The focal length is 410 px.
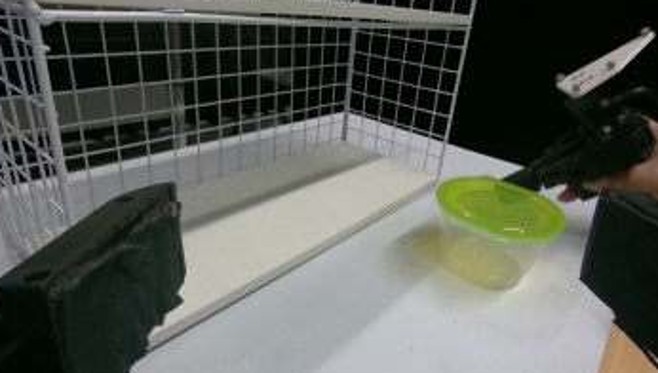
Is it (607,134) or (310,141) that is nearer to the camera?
(607,134)

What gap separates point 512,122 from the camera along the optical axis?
81.3cm

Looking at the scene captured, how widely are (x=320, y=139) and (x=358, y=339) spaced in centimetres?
37.8

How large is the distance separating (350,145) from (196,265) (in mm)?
318

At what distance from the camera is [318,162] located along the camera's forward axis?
1.668ft

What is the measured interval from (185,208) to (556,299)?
33.0cm

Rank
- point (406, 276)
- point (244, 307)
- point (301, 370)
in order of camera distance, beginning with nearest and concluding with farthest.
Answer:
1. point (301, 370)
2. point (244, 307)
3. point (406, 276)

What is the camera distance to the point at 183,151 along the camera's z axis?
51.8 centimetres

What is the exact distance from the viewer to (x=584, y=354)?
0.278 metres

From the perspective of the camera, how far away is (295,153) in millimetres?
546

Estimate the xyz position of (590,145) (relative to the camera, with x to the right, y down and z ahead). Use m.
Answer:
(0.239, -0.037, 0.366)

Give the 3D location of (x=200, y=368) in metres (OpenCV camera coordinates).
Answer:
(-0.075, 0.106, 0.244)

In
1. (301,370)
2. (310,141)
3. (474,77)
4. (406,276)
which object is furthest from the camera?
(474,77)

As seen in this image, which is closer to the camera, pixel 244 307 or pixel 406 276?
pixel 244 307

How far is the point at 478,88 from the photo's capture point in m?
0.840

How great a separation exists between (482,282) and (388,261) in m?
0.079

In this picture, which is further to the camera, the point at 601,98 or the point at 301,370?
the point at 601,98

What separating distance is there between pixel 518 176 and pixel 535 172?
0.017m

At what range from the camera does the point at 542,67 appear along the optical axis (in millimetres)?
761

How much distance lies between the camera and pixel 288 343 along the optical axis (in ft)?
0.872

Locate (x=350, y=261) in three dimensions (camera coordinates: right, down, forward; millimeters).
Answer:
(19, 64, 352)

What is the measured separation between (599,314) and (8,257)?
45.5 centimetres

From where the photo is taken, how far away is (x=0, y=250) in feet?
1.053
